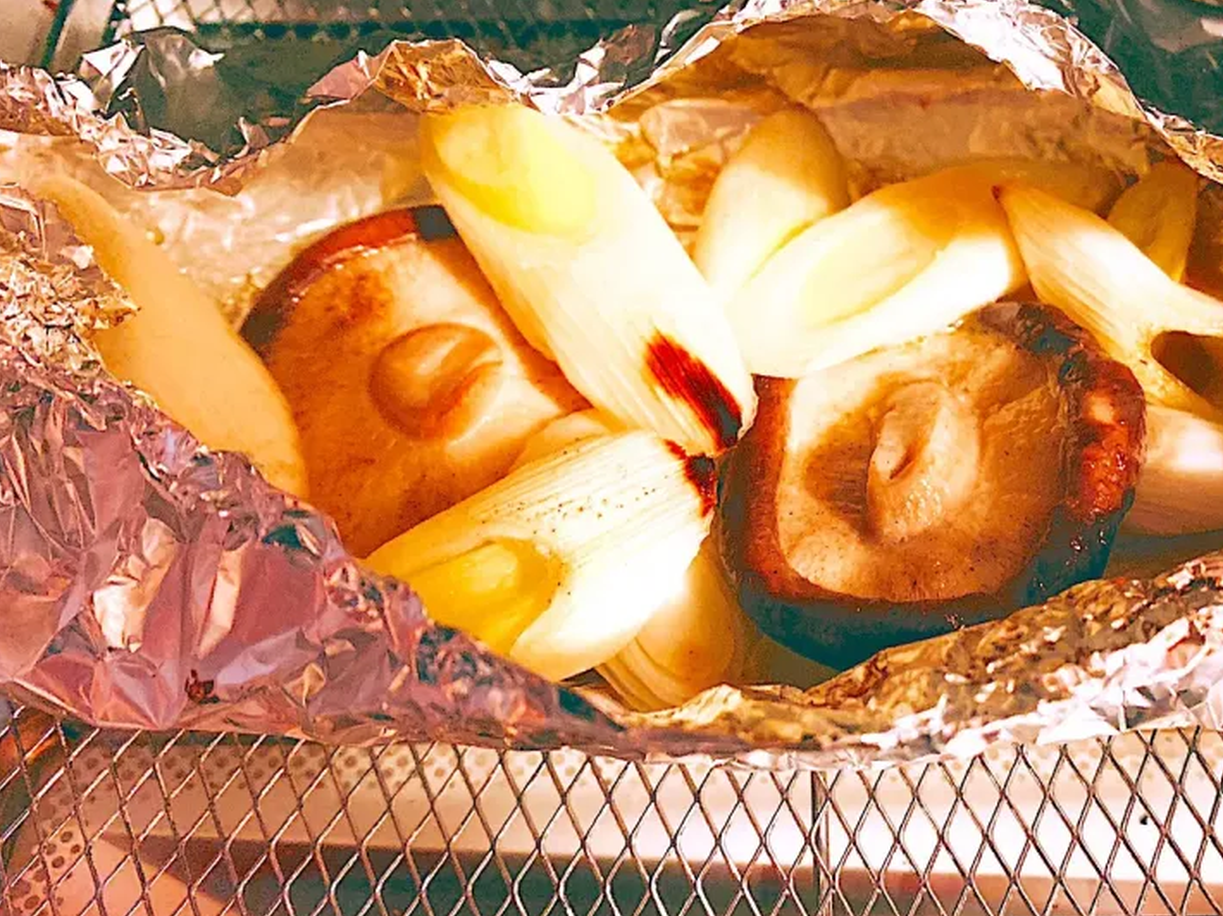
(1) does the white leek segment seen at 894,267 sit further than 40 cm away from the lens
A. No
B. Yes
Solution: A
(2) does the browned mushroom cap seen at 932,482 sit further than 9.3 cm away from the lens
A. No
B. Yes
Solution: B
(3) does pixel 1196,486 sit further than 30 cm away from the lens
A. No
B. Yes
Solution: A
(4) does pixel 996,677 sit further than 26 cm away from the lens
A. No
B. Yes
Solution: A
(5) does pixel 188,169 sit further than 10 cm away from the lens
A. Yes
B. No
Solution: A
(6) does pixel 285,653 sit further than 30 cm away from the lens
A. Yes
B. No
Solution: B
